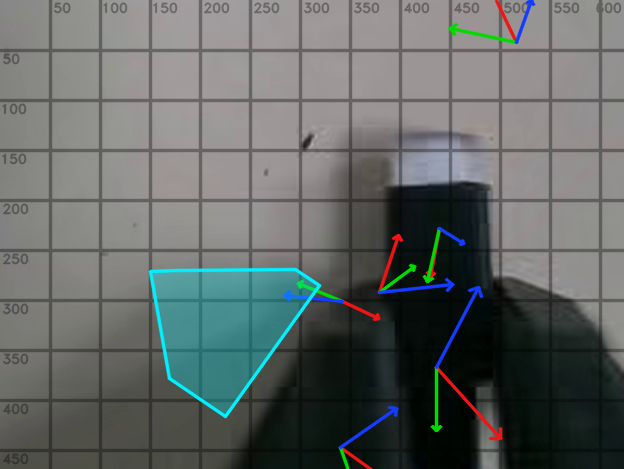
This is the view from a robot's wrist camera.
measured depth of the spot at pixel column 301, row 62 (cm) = 10.6
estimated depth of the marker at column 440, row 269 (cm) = 9.6
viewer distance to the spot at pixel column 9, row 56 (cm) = 10.7
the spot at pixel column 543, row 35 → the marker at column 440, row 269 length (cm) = 3.6
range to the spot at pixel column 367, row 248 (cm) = 10.1
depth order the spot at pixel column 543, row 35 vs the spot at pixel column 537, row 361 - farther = spot at pixel column 543, row 35
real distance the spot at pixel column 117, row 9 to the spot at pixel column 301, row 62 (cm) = 2.5
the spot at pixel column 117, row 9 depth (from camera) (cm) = 10.7
